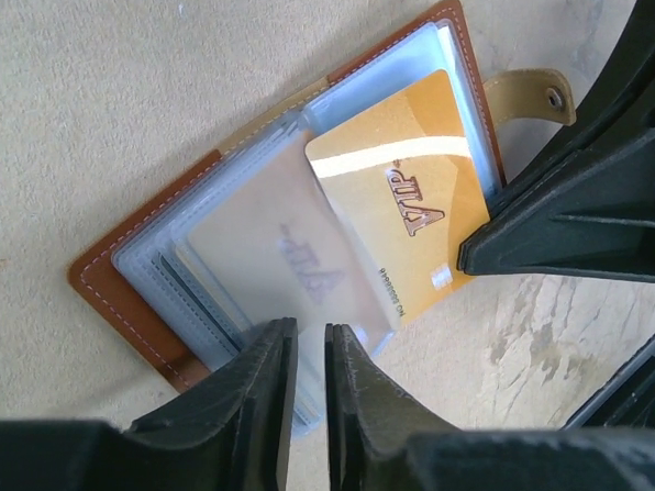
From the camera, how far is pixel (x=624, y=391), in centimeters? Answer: 39.3cm
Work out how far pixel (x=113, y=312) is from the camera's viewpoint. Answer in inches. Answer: 5.5in
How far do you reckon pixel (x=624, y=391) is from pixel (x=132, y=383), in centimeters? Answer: 40.7cm
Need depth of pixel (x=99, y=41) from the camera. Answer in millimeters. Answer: 126mm
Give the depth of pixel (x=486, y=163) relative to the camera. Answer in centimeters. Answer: 18.5cm
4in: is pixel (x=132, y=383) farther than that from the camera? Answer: yes
